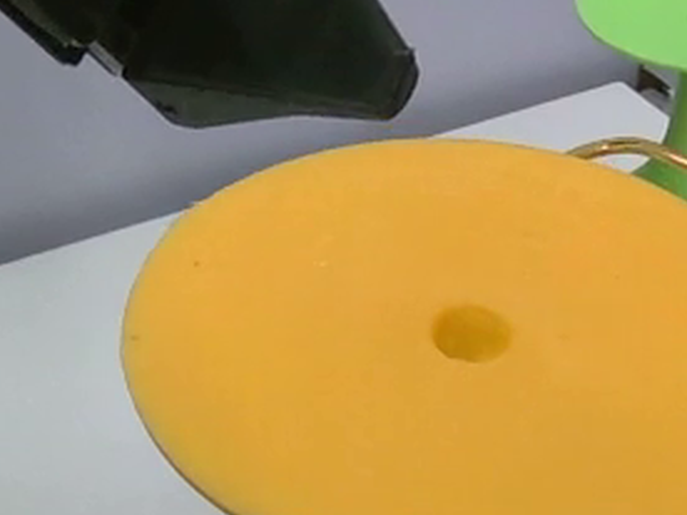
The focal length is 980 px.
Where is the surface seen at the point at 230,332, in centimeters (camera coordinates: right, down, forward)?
(-1.2, 0.8, 10.6)

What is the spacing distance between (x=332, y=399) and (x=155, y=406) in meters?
0.017

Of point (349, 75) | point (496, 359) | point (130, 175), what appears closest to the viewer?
point (496, 359)

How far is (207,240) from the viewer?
0.118m

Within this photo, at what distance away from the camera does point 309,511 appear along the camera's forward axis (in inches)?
3.46

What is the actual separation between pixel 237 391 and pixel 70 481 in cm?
54.0

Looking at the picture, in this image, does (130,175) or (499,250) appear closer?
(499,250)

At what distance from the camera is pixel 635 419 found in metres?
0.093

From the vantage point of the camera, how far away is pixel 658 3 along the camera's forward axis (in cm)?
29.3

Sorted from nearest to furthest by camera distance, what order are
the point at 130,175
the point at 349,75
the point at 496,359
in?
1. the point at 496,359
2. the point at 349,75
3. the point at 130,175

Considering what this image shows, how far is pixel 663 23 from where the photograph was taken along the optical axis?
28.5 centimetres

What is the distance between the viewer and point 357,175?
0.422ft

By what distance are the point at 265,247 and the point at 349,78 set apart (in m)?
0.089

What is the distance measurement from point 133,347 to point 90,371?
1.949 ft

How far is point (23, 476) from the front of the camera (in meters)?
0.608

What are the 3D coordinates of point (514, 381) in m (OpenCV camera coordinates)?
(0.018, 0.013, 0.099)

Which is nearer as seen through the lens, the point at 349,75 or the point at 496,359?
the point at 496,359

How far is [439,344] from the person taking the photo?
0.356 ft

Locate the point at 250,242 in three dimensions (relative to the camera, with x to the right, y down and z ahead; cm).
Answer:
(-1.1, -0.2, 11.8)

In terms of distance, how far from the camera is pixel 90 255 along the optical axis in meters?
0.776

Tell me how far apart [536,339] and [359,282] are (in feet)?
0.071

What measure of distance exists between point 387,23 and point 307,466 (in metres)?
0.126

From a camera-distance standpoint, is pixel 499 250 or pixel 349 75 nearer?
pixel 499 250
